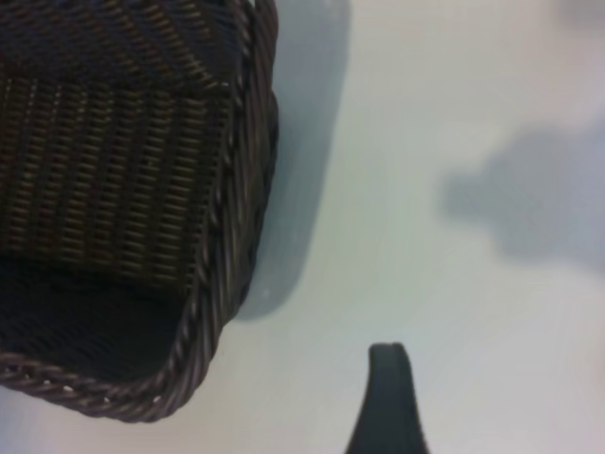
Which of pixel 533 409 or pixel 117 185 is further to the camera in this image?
pixel 117 185

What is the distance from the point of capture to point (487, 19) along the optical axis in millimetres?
330

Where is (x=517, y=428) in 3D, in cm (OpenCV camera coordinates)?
(11.6, 10.9, 26.8)

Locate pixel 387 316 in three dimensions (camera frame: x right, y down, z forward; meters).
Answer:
(0.052, 0.054, 0.300)

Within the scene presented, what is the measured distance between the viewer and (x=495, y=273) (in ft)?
0.950

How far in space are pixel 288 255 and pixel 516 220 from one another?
143 millimetres

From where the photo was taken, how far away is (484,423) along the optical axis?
0.894 ft

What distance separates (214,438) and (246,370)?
0.147 ft

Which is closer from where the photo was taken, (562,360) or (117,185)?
(562,360)

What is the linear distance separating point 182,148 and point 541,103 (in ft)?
0.777

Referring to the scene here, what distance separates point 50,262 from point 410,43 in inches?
11.68

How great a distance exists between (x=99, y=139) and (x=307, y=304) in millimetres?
193

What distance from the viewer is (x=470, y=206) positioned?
11.92 inches

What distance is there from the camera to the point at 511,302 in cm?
28.3

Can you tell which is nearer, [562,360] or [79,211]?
[562,360]

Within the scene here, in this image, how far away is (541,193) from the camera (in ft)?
0.964

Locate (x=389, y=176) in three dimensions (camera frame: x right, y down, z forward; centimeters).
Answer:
(5.8, -3.3, 32.1)

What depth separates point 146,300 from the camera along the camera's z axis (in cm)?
32.9

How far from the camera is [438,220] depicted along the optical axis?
306mm

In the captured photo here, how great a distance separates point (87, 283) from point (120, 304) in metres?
0.038

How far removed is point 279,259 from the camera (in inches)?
12.91
